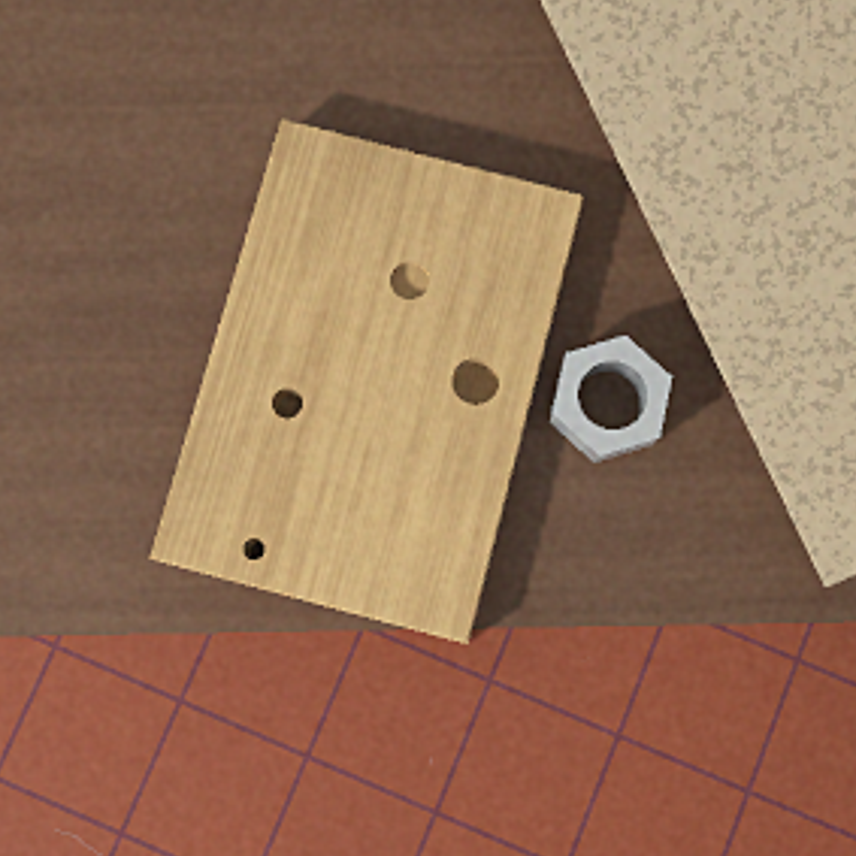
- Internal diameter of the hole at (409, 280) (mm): 9
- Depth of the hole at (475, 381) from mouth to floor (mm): 7
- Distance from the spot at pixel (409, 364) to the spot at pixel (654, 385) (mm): 58
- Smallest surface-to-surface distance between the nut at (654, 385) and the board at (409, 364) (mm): 5
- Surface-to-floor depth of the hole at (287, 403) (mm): 10
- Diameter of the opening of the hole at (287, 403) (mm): 7
